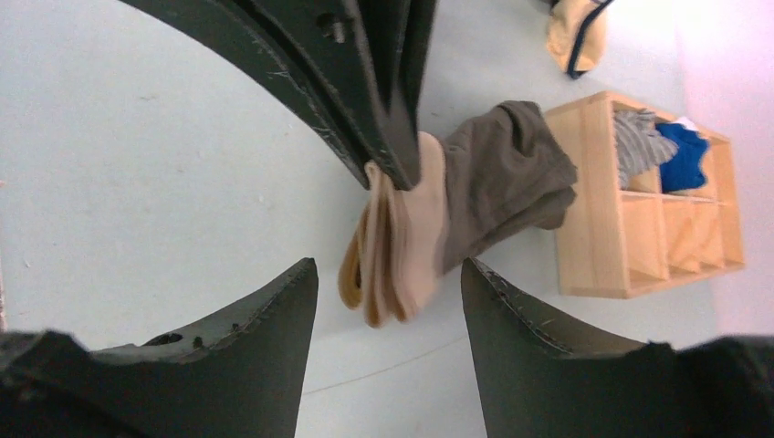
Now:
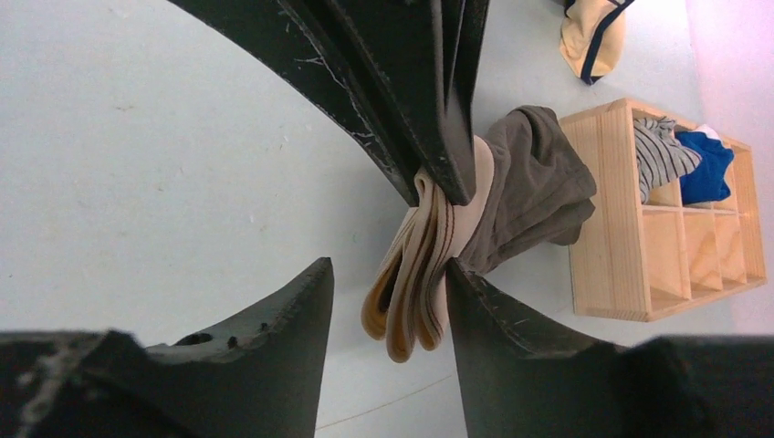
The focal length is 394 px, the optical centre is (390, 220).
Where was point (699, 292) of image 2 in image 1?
[677, 274]
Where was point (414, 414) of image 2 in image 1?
[409, 381]
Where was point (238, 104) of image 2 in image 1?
[248, 95]
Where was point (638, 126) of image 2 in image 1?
[618, 117]
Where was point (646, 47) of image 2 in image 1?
[630, 44]
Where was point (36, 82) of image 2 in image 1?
[72, 74]
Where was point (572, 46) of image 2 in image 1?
[558, 42]
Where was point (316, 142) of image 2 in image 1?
hidden
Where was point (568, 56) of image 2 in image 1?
[553, 51]
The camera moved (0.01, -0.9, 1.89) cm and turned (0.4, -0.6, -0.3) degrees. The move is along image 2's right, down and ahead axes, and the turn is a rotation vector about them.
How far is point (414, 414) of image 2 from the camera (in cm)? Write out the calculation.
Same point in image 1: (409, 381)
Lens distortion: small
Without the rotation = (409, 381) rotated by (-0.4, 0.6, 0.3) degrees = (412, 384)
Disparity in y = 384 − 414 = -30 px
Pixels from centre = 384 − 220 = 164 px
Depth = (focal length × move down − pixels from centre × move ahead) / disparity = (394 × (-0.9) − 164 × 1.89) / (-30) = (-354.6 − 309.96) / (-30) = -664.56 / (-30) = 22.2 cm
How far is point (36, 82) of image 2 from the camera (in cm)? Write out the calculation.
Same point in image 1: (72, 74)
Lens distortion: small
Without the rotation = (72, 74) rotated by (-0.4, 0.6, 0.3) degrees = (80, 77)
Disparity in x = 80 − 36 = 44 px
Pixels from centre = 80 − 390 = -310 px
Depth = (focal length × move right − pixels from centre × move ahead) / disparity = (394 × 0.01 − (-310) × 1.89) / 44 = (3.94 − (-585.9)) / 44 = 589.84 / 44 = 13.4 cm
